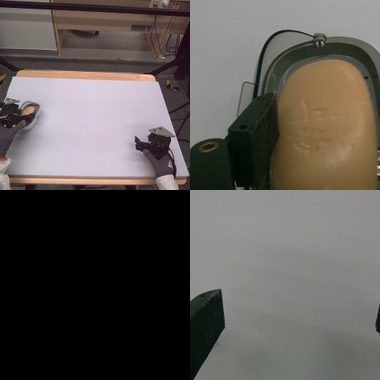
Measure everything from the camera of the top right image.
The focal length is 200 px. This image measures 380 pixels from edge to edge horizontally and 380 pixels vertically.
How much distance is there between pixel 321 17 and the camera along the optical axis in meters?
0.22

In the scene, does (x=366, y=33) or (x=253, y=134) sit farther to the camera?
(x=366, y=33)

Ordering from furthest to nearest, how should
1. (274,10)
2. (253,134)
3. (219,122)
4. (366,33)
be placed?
(274,10) > (366,33) > (219,122) > (253,134)

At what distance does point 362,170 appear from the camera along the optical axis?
0.228 feet

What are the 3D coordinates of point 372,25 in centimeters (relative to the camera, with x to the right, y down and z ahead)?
(9.7, -7.8, 21.0)

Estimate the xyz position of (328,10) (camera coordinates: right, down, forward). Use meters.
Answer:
(0.049, -0.097, 0.223)

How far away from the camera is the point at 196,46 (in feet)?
0.68

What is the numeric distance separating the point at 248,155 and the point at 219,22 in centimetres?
18.7

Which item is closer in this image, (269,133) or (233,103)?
(269,133)

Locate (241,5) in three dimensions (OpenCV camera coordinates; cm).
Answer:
(-4.7, -9.9, 23.1)

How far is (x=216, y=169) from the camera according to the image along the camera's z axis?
0.06m

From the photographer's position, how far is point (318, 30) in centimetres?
20.9

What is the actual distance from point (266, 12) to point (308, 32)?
54 millimetres

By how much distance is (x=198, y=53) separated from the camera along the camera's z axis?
0.664ft

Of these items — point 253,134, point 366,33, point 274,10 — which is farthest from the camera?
point 274,10

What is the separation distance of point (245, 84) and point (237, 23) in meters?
0.08

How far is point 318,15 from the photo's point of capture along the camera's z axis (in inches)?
8.67

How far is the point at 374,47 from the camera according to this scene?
0.641 feet

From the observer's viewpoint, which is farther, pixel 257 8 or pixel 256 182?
pixel 257 8

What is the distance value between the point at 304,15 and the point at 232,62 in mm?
95

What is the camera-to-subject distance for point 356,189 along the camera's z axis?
0.225 ft

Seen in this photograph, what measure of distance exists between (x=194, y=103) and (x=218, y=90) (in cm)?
2.2

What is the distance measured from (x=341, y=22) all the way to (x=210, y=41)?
0.14 metres
